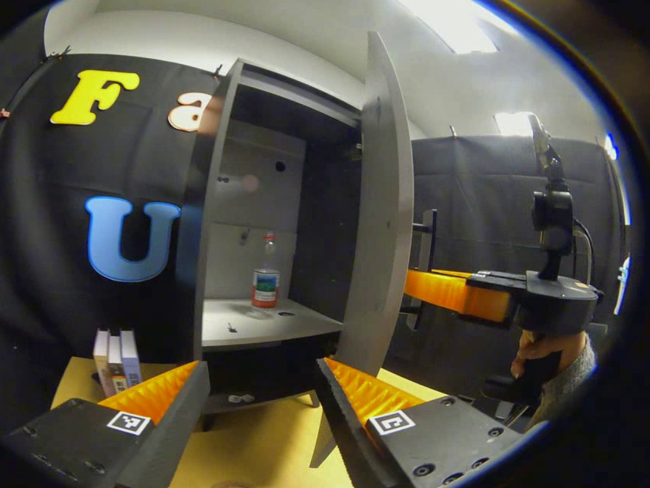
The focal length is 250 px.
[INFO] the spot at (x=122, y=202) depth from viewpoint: 0.554 metres
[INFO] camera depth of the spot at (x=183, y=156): 0.692 metres
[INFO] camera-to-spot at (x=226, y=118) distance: 0.353 metres
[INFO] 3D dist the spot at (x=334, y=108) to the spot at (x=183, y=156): 0.533 metres
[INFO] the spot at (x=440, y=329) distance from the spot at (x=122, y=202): 1.446 metres
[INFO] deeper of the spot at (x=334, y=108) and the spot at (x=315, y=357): The spot at (x=315, y=357)
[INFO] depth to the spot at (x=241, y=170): 0.678 metres
